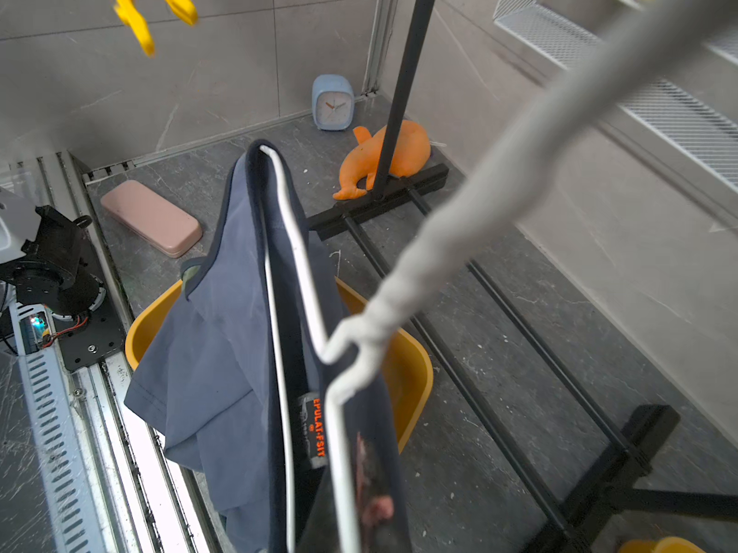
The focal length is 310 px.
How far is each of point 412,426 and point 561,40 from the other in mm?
554

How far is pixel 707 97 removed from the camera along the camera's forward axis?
1.336ft

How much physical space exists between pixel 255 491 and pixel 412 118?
82.1 cm

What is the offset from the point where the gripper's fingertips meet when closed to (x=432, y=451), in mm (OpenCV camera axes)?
(91, 179, 343)

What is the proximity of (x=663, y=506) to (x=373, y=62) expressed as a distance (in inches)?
37.24

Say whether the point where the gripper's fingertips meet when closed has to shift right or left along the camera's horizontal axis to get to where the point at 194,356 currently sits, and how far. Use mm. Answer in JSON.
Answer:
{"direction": "left", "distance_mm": 181}

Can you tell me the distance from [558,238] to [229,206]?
2.132ft

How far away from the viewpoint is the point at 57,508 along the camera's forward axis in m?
0.34

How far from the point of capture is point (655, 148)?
468 mm

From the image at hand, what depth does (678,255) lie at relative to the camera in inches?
19.65

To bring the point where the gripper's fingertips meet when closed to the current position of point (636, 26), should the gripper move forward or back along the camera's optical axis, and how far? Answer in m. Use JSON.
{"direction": "back", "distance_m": 0.039}

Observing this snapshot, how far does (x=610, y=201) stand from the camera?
21.32 inches

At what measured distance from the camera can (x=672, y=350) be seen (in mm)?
552

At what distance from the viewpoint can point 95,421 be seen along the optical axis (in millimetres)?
381

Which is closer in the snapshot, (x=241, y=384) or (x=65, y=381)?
(x=241, y=384)

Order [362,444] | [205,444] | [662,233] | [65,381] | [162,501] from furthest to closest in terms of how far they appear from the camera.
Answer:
1. [662,233]
2. [65,381]
3. [162,501]
4. [205,444]
5. [362,444]

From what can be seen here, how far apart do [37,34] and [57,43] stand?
22mm

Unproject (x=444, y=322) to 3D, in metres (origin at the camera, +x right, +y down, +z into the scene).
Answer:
(0.128, 0.074, 0.536)

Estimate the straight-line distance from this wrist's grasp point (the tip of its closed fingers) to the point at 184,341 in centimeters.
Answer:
31.4

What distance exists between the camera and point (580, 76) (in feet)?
0.19

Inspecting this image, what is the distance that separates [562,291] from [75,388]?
31.41 inches

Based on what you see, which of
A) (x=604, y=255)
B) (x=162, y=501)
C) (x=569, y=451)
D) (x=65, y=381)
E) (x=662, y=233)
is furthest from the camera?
(x=604, y=255)

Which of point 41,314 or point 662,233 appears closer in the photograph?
point 41,314

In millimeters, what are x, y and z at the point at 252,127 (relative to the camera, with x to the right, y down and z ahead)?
(-260, -309, 683)

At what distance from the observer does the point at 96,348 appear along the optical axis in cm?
41.3

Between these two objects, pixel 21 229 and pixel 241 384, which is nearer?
pixel 241 384

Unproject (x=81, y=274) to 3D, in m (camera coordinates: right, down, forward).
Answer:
(-0.394, -0.003, 0.411)
